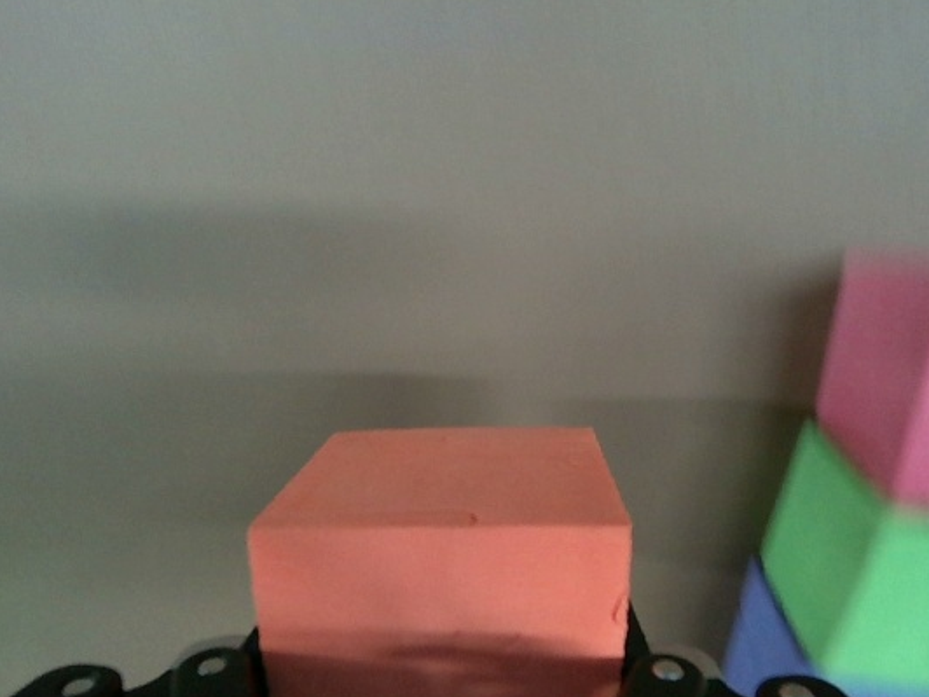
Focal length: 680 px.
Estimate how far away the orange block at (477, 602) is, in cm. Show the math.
Actual size ≈ 6.1 cm
Endpoints: (255, 602), (627, 602)
Size in pixels = 627 - 255 = 372 px
Distance from the camera = focal length × actual size / size in pixels = 680 × 6.1 / 372 = 11.2 cm
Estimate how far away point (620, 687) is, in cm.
11.3
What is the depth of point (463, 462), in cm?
14.0
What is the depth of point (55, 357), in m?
0.25
